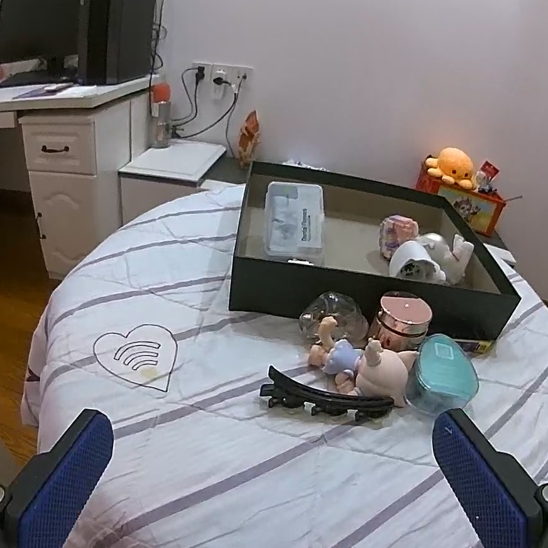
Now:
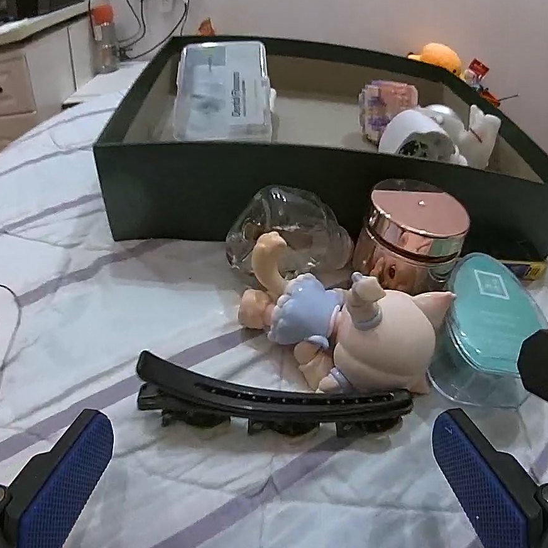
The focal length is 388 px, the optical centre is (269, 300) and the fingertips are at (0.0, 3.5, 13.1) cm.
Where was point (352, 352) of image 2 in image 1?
[365, 376]
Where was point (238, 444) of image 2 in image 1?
[307, 418]
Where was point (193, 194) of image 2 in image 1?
[284, 291]
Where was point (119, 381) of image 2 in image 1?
[244, 384]
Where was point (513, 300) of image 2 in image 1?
[455, 360]
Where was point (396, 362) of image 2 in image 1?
[386, 383]
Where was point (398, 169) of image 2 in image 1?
[397, 285]
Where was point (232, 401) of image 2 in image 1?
[308, 394]
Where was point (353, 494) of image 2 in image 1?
[362, 447]
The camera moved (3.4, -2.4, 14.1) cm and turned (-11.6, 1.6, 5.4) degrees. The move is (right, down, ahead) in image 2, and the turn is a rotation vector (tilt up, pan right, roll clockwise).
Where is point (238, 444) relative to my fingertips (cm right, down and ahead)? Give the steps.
Same point in image 1: (307, 418)
Lens distortion: small
Corrected for the turn = (307, 418) rotated by (11.6, -1.6, -5.4) degrees = (302, 333)
Parallax in y = 333 - 444 = -111 px
Pixels from centre = 333 - 300 = 33 px
Depth = (focal length * move down - pixels from centre * move ahead) / parallax = (388 * (-2.4) - 33 * 14.1) / (-111) = (-931.2 - 465.3) / (-111) = -1396.5 / (-111) = 12.6 cm
Right of the camera ~ -1.1 cm
Down from the camera ~ 4.9 cm
Offset = (right, down, depth) - fingertips = (-1.1, 4.9, 12.6) - (0.0, 3.5, 13.1) = (-1.1, 1.4, -0.5) cm
Between the fingers? maybe
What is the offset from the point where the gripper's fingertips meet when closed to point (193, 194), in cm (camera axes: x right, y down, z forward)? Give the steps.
Same point in image 1: (284, 291)
Lens distortion: small
Corrected for the turn = (284, 291) rotated by (11.6, -1.6, -5.4) degrees = (269, 210)
Parallax in x = 269 - 193 = 76 px
Pixels from centre = 269 - 269 = 0 px
Depth = (focal length * move right - pixels from centre * move ahead) / parallax = (388 * 3.4 - 0 * 14.1) / 76 = (1319.2 - 0) / 76 = 1319.2 / 76 = 17.4 cm
Right of the camera ~ -3.5 cm
Down from the camera ~ -5.0 cm
Offset = (right, down, depth) - fingertips = (-3.5, -5.0, 17.4) - (0.0, 3.5, 13.1) = (-3.5, -8.5, 4.3) cm
Between the fingers? no
